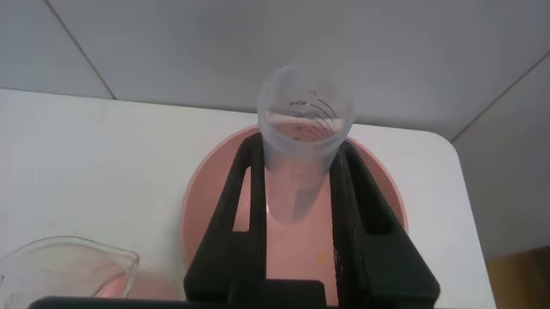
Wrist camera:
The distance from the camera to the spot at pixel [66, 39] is 25.3 cm.
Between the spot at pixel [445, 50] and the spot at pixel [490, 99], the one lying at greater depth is the spot at pixel [490, 99].
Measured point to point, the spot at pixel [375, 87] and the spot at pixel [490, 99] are 11.1 cm apart.
